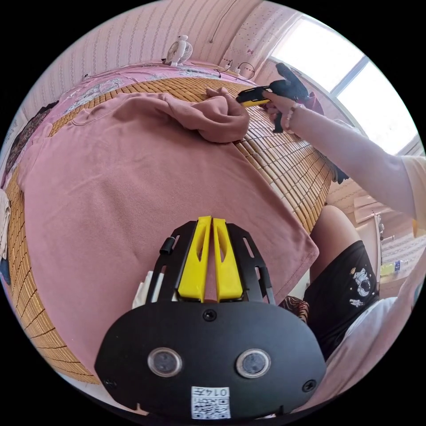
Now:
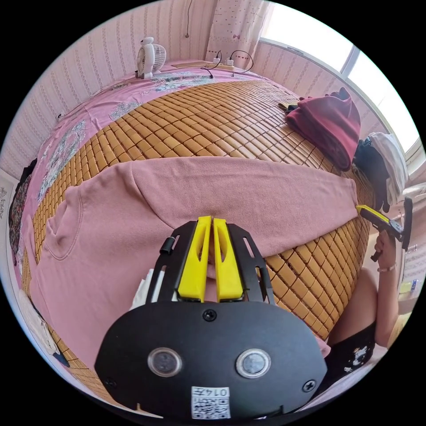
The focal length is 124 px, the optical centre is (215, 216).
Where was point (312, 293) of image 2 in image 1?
[271, 170]
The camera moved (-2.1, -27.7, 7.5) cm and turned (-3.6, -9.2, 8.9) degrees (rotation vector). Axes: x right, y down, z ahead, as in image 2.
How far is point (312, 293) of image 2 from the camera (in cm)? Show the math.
Match in image 1: (271, 170)
Lens distortion: too large to triangulate
Depth by eye ≈ 15.1 cm
